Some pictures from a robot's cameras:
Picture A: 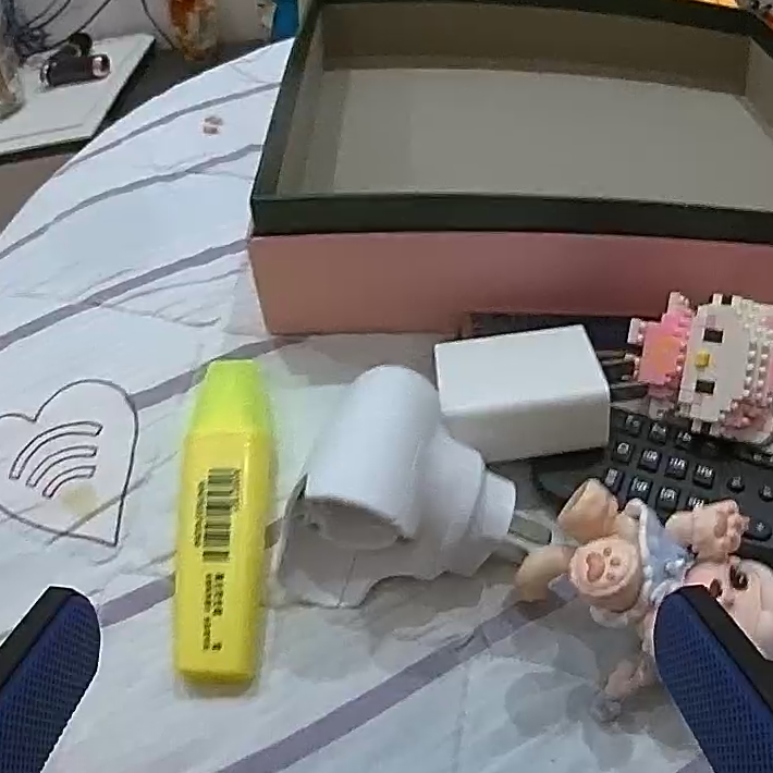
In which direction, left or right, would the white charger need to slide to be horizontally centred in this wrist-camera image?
left
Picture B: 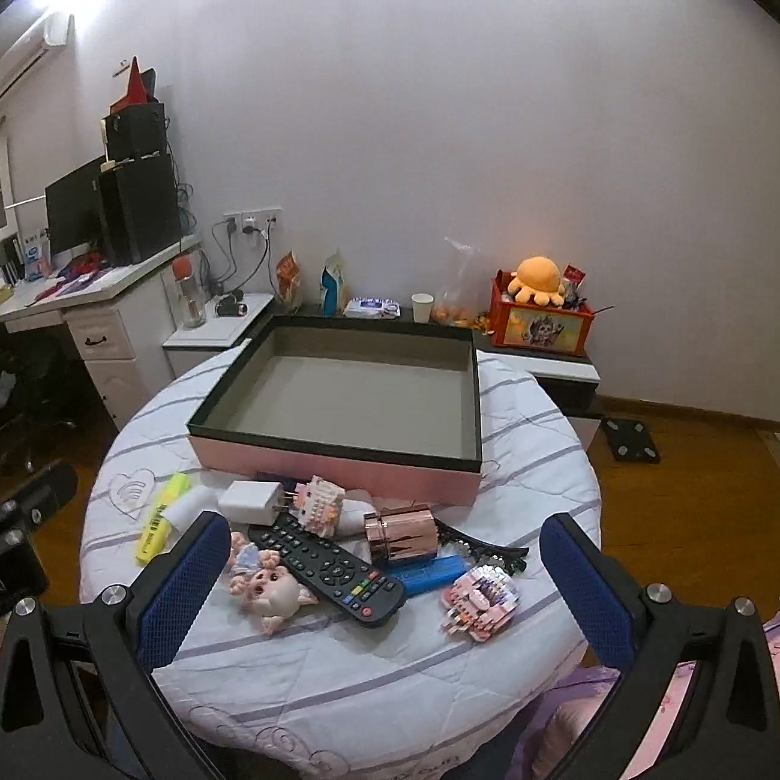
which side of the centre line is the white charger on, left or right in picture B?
left
